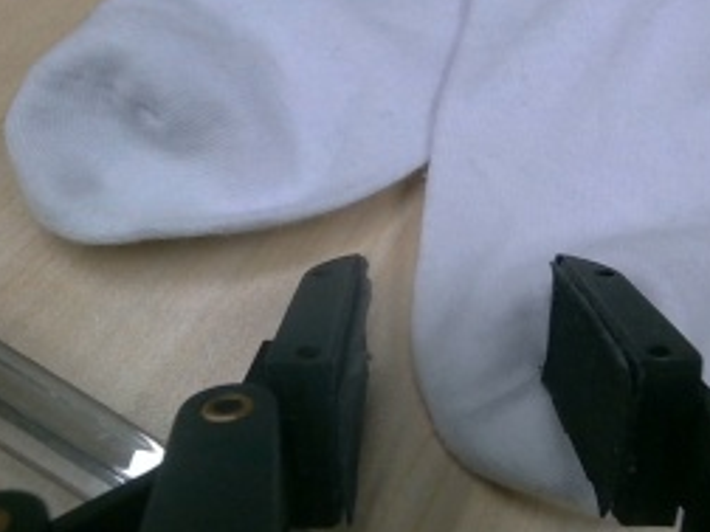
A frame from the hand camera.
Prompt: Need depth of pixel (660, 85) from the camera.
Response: 142 millimetres.

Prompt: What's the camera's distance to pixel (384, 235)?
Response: 124 millimetres.

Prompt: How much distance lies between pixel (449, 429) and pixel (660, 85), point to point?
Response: 98 millimetres.

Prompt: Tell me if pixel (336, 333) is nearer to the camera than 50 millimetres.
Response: No.

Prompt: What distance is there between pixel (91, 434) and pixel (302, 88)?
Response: 76 millimetres.

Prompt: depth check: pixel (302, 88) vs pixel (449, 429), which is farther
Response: Pixel (302, 88).

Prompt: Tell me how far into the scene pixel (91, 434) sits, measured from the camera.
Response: 101 millimetres.

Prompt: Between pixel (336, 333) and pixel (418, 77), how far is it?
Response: 79 millimetres.

